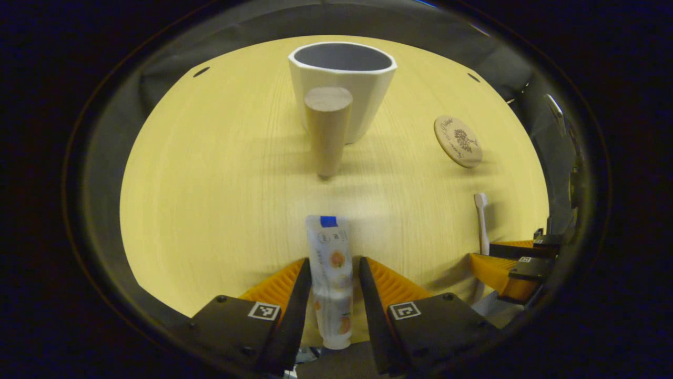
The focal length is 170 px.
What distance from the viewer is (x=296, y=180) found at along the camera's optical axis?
16.5 cm

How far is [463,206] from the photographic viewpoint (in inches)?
6.68

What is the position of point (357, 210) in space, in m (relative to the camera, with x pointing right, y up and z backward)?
(0.020, -0.019, -0.162)

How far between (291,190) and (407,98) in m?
0.227

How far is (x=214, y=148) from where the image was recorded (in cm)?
16.9

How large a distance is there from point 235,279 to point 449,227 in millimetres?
251

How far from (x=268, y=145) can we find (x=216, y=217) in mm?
110

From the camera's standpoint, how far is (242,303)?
0.061 m

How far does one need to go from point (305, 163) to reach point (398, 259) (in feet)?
0.486

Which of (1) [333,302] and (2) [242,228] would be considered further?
(2) [242,228]

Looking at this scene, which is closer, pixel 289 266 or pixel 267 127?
pixel 289 266

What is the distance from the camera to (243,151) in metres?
0.169

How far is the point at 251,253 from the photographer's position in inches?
5.68

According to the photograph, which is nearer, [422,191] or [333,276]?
[333,276]

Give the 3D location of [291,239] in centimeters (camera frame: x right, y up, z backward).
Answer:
(-4.3, -4.9, -15.1)

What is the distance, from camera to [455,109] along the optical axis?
208 mm

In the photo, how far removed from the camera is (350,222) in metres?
0.158

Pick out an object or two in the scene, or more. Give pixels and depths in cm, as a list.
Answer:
- toothpaste [332, 279]: 11.6 cm
- cup [344, 83]: 8.5 cm
